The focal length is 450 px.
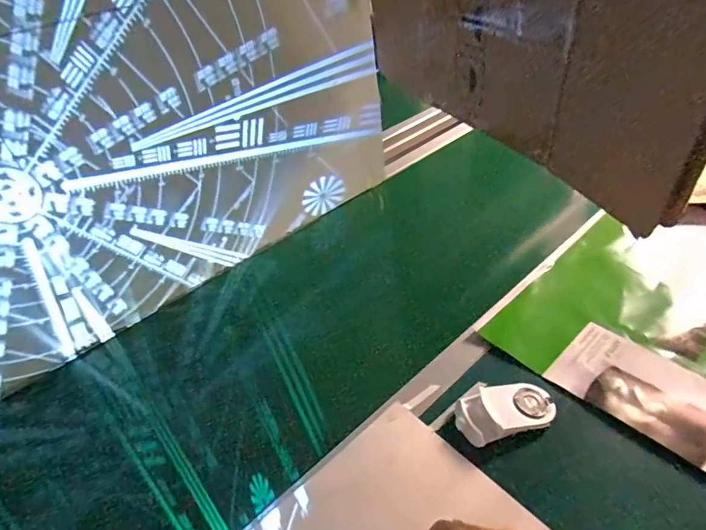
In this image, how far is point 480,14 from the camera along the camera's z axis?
55.7cm

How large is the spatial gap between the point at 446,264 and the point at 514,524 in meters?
0.64

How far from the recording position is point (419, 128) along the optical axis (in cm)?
91.3

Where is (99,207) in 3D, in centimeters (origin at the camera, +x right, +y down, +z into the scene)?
(-36.4, -8.2, 65.0)

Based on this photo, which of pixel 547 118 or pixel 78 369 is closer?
pixel 547 118

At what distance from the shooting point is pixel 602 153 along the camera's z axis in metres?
0.49

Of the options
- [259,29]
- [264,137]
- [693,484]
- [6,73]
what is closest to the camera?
[693,484]

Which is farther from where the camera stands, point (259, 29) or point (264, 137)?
point (264, 137)

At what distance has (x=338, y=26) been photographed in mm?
784

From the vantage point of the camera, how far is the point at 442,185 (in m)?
0.98

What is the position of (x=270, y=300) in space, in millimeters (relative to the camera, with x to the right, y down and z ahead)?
(-168, 71, 916)

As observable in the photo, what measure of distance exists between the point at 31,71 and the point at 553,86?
61.7 centimetres

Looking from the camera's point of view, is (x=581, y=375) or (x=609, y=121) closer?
(x=609, y=121)

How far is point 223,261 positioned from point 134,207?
0.606ft

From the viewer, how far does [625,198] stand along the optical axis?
1.594ft

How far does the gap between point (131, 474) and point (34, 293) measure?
297 millimetres

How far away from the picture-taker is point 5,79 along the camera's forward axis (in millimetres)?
535

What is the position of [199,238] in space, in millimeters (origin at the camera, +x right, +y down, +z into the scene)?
(-262, -45, 773)

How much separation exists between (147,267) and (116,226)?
0.280ft

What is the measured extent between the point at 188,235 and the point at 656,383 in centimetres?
70.3

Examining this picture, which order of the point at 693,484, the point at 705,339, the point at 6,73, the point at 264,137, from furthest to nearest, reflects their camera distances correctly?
1. the point at 264,137
2. the point at 705,339
3. the point at 6,73
4. the point at 693,484

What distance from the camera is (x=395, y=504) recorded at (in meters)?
0.47

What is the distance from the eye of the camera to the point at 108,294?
2.311ft
